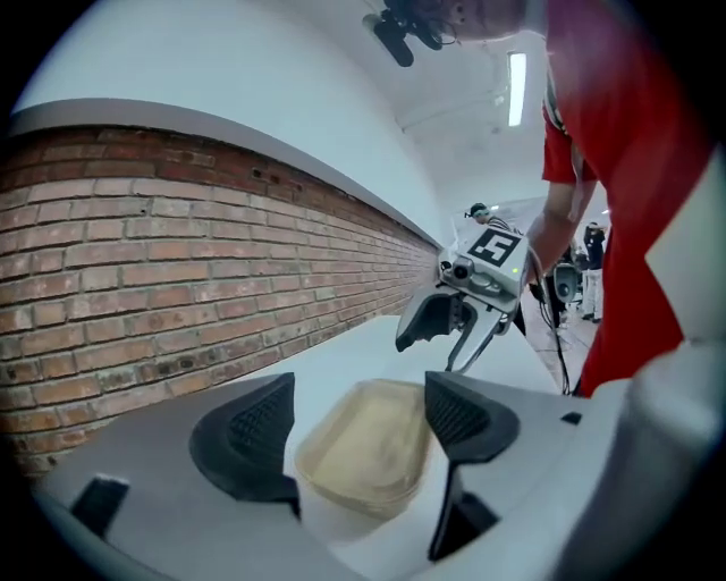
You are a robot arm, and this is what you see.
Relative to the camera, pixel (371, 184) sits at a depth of 89.8 centimetres.
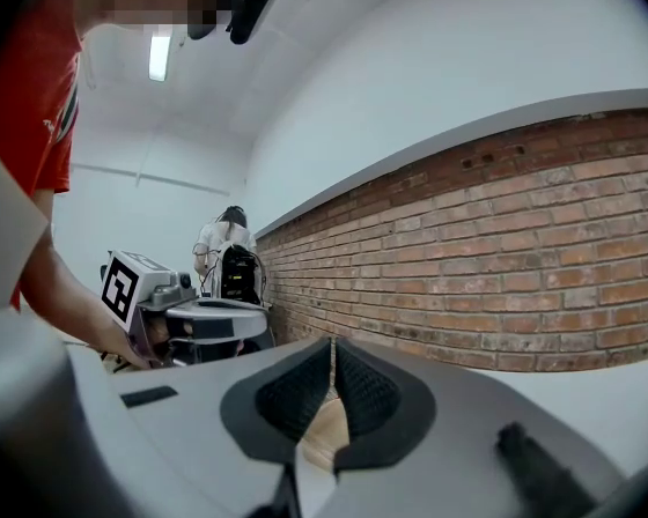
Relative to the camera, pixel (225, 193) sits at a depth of 223.6 centimetres.
